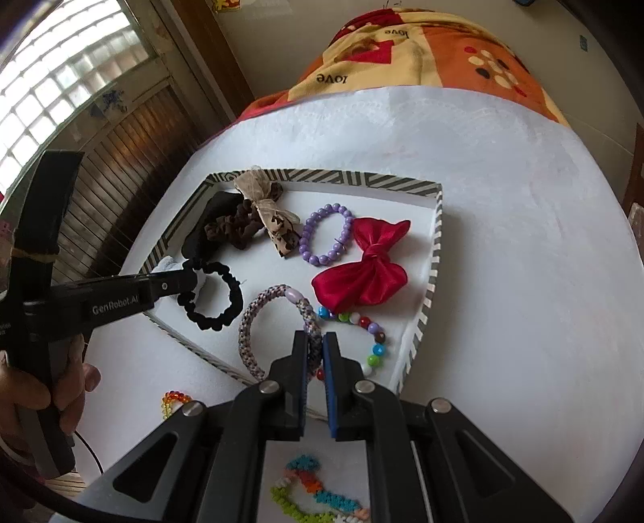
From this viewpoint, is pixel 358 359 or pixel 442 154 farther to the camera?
pixel 442 154

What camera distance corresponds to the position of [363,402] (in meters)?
0.072

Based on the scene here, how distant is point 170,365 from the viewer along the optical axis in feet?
0.763

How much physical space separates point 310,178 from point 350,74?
0.244 meters

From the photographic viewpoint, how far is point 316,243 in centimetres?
25.6

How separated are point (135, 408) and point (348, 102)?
517 millimetres

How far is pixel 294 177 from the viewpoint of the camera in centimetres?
28.8

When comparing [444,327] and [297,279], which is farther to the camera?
[297,279]

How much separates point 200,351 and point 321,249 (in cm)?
16.0

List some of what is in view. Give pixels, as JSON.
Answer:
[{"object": "braided multicolour bracelet", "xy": [258, 322]}]

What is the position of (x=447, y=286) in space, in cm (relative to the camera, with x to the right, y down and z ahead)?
(12.1, 1.1, 19.5)

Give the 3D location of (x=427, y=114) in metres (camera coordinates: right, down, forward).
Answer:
(0.158, -0.218, 0.255)

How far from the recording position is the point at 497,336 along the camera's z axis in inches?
6.24

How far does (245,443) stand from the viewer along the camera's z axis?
0.053 meters

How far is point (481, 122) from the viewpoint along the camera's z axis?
0.742 feet

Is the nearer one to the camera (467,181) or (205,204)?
(467,181)

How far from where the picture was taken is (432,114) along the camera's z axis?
25.2cm

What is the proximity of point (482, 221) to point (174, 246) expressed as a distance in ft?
1.299
